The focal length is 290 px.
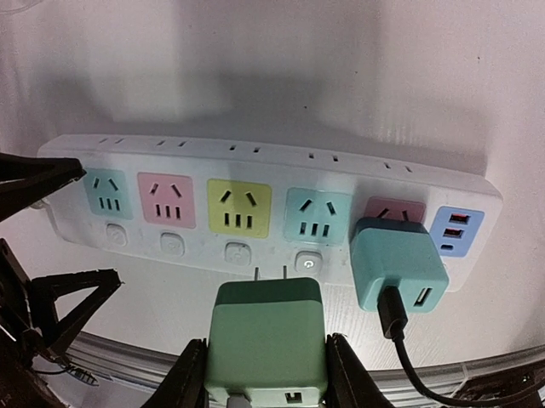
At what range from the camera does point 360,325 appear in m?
0.24

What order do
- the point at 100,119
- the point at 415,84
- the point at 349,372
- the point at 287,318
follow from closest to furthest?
the point at 349,372 < the point at 287,318 < the point at 415,84 < the point at 100,119

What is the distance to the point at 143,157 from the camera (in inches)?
5.88

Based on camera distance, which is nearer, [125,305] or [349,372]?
[349,372]

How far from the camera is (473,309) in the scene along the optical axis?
224 millimetres

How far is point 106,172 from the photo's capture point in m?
0.16

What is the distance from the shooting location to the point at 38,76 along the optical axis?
0.16 meters

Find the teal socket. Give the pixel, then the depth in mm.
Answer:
[317,217], 156 mm

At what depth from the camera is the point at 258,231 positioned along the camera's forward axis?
16.6cm

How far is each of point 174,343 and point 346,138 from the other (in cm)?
28.4

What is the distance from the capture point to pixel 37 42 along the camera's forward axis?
0.15 meters

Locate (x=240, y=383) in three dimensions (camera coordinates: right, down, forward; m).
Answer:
(-0.008, 0.055, 0.078)

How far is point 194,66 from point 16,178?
0.13 m

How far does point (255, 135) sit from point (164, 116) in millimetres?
58

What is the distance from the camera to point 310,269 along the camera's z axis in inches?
6.80

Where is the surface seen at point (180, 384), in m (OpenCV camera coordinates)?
(-0.022, 0.047, 0.065)

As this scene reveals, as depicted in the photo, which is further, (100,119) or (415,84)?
(100,119)

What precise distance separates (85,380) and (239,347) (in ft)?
1.84
